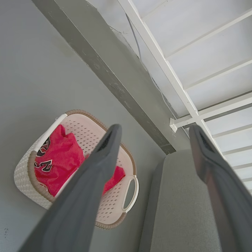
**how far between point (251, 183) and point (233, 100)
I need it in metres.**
~0.788 m

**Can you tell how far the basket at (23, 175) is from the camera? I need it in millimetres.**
~362 mm

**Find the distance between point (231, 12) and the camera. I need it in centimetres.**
~74.1 cm

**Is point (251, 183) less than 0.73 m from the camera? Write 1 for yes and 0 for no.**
0

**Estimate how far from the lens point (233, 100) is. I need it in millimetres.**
~819 mm

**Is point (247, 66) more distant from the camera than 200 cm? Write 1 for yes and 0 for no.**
0

